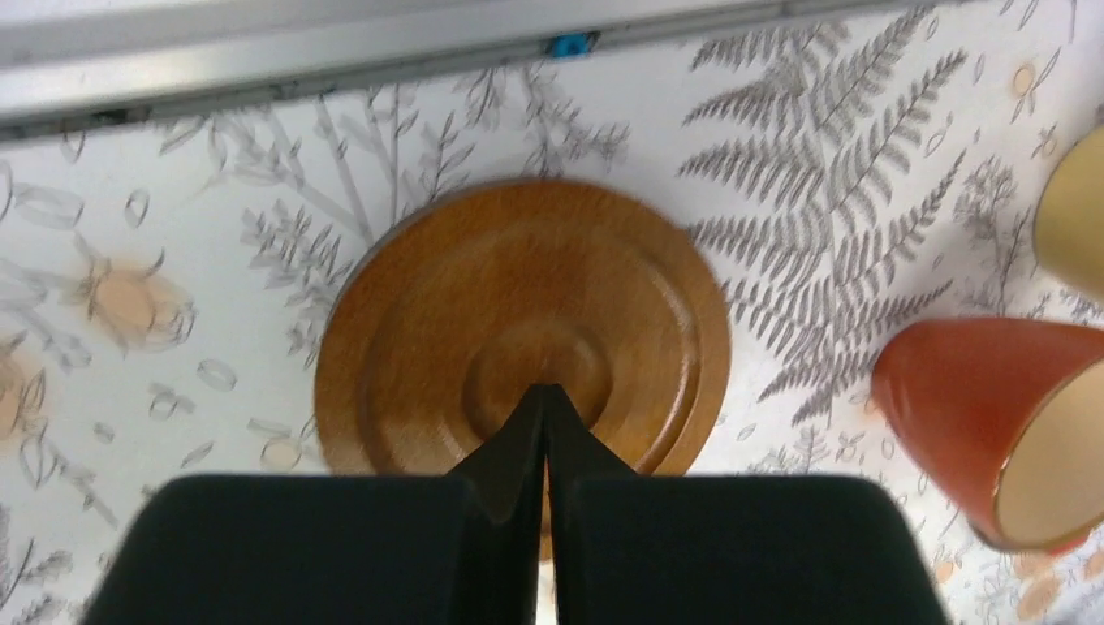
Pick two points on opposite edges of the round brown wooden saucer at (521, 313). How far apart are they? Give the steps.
Physical size ≈ 10.5 cm
Edge pixels: (327, 325), (728, 327)
Size in the image = √((728 - 327)² + (327 - 325)²) = 401 px
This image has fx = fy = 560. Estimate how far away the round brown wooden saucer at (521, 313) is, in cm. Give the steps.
Distance from the camera = focal length × physical size / size in the image = 560 × 10.5 / 401 = 14.7 cm
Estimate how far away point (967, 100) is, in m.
0.16
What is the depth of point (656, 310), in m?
0.15
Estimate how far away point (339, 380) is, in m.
0.13
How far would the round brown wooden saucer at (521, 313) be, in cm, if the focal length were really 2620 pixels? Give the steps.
Distance from the camera = focal length × physical size / size in the image = 2620 × 10.5 / 401 = 68.6 cm
